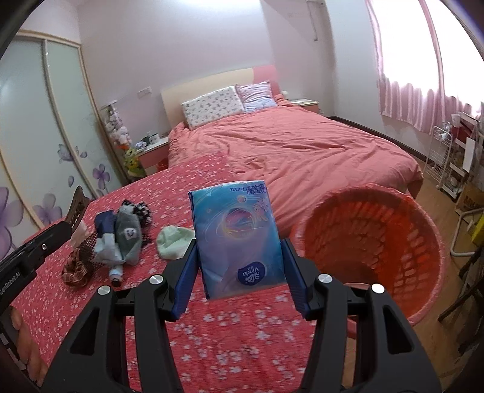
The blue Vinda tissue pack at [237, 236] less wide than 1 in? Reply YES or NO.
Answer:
NO
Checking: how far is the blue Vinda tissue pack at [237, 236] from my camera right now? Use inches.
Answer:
about 4.2 in
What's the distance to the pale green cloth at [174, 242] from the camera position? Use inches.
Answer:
about 10.8 in
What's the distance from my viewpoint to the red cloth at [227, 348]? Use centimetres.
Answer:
about 14.3 cm
